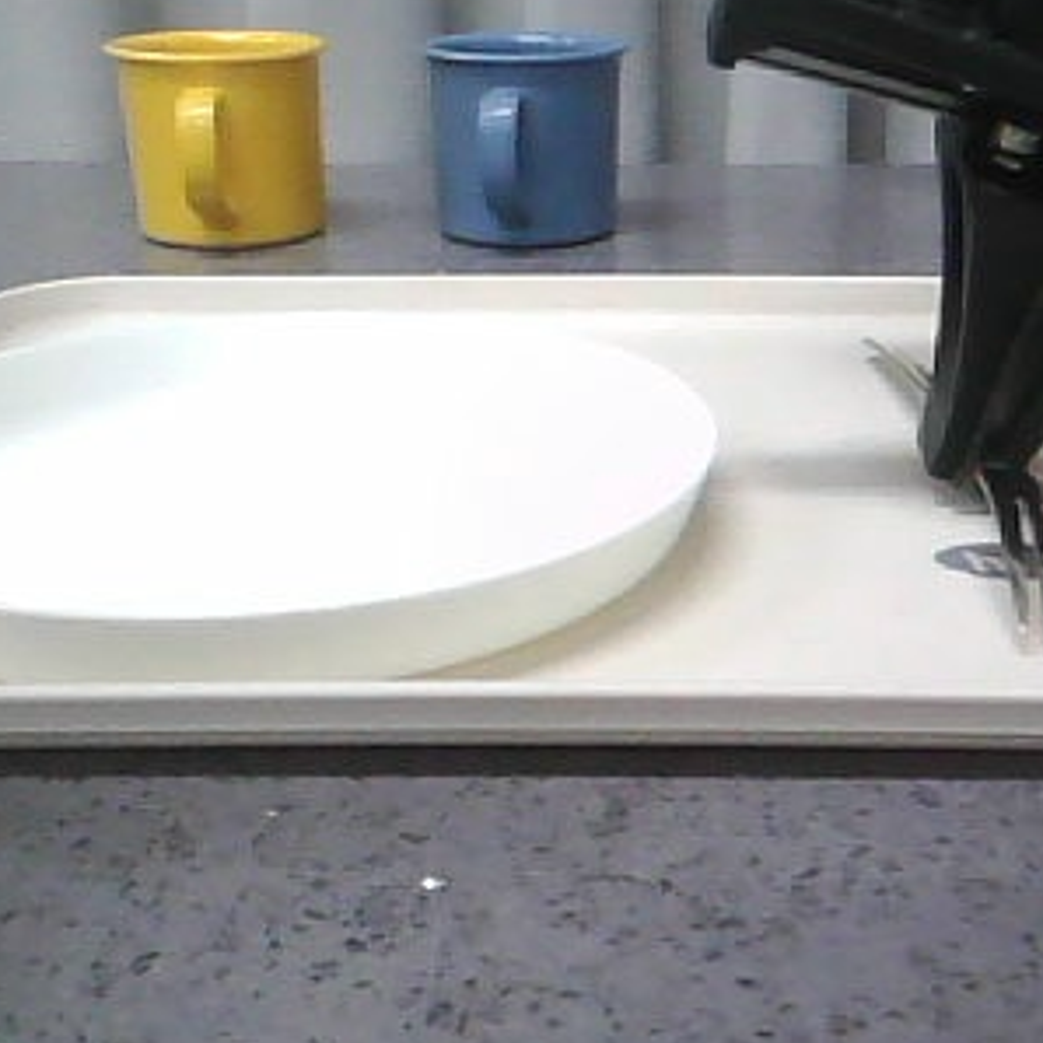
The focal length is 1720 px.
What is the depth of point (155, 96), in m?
0.59
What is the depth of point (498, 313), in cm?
50.7
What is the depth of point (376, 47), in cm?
76.1
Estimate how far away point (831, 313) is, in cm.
50.5
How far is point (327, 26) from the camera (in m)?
0.75
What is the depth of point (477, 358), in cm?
43.0
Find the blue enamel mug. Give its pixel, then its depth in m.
(526, 124), 0.594 m
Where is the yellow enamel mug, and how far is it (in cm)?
(225, 127), 58.9 cm
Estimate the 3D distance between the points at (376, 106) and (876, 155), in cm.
23.9
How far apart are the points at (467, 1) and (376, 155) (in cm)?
10.0
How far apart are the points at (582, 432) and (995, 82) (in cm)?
13.7
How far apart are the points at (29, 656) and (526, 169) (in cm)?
36.5
